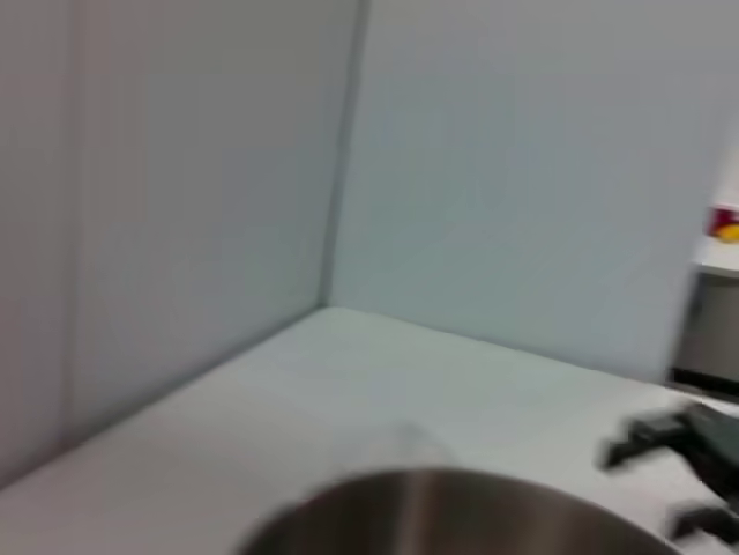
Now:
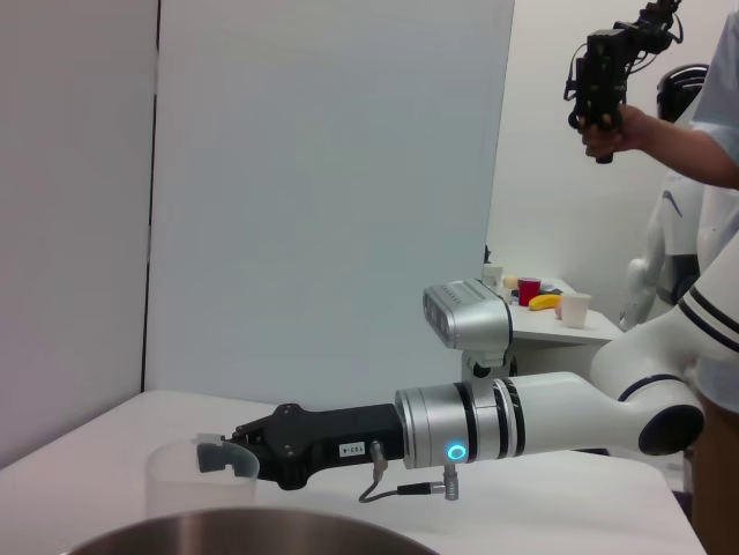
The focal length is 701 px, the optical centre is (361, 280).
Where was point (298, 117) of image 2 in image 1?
[511, 26]
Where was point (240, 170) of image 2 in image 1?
[441, 85]
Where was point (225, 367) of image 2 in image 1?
[407, 290]
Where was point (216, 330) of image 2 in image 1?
[401, 252]
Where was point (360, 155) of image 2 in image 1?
[579, 71]
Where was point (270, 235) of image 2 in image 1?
[467, 157]
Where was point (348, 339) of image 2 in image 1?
[540, 274]
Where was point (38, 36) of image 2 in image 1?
out of view
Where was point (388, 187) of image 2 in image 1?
[608, 110]
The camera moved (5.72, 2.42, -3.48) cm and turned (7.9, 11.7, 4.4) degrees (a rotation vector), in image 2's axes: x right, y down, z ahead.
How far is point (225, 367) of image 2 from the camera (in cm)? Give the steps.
Match in image 1: (407, 290)
Lens distortion: small
Without the rotation = (407, 290) rotated by (-7.9, -11.7, -4.4) degrees = (267, 390)
Shift in x = 267 − 225 = 42 px
Pixels from centre = 267 − 361 = -94 px
Depth = (focal length × move right − pixels from centre × move ahead) / shift = (701 × 5.72 − (-94) × (-3.48)) / 42 = (4009.72 − 327.12) / 42 = 3682.6 / 42 = 87.7 cm
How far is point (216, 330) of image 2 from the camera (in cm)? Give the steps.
Match in image 1: (401, 252)
Lens distortion: small
Without the rotation = (401, 252) rotated by (-7.9, -11.7, -4.4) degrees = (258, 352)
Shift in x = 258 − 216 = 42 px
Pixels from centre = 258 − 361 = -103 px
Depth = (focal length × move right − pixels from centre × move ahead) / shift = (701 × 5.72 − (-103) × (-3.48)) / 42 = (4009.72 − 358.44) / 42 = 3651.28 / 42 = 86.9 cm
